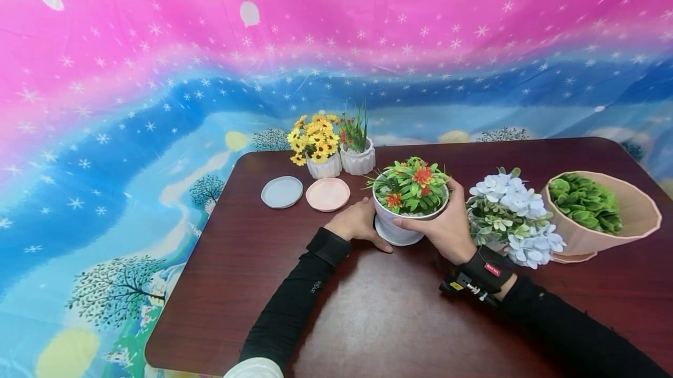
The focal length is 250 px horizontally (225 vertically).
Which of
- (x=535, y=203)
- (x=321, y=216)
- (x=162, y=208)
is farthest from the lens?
(x=321, y=216)

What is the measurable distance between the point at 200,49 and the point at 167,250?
17.78 inches

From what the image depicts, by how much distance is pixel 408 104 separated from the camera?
0.61 m

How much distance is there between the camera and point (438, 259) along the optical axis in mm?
475

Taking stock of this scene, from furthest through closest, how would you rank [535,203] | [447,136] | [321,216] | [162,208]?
[447,136] > [321,216] > [162,208] > [535,203]

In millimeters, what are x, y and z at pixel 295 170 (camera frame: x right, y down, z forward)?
(-114, -64, 753)

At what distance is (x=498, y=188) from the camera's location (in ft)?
1.19

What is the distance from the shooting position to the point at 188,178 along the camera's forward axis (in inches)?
23.09

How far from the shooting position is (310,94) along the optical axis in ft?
1.97

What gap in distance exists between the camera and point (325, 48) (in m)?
0.51

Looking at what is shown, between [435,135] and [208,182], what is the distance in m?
0.62

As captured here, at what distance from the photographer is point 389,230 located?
51.9cm

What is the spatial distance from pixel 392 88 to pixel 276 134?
0.34 metres

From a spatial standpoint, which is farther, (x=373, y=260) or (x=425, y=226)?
(x=373, y=260)

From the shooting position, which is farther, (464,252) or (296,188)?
(296,188)

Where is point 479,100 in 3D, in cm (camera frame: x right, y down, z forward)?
(34.6, -23.2, 58.5)

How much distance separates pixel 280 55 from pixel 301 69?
0.179 feet

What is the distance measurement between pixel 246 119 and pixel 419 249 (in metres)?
0.56

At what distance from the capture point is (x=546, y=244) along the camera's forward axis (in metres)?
0.34

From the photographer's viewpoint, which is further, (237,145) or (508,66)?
(237,145)

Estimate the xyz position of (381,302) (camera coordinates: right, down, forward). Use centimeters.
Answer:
(8.8, 22.8, 44.4)

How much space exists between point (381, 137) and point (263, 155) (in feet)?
1.21

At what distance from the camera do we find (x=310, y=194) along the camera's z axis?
0.62 meters
